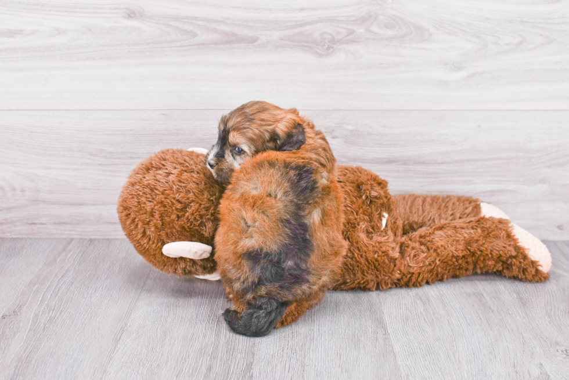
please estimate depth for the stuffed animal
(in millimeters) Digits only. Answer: 694
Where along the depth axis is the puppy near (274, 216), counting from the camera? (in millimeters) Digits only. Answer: 589
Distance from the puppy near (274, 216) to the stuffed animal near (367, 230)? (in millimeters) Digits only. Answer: 148
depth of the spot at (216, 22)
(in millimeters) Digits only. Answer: 733
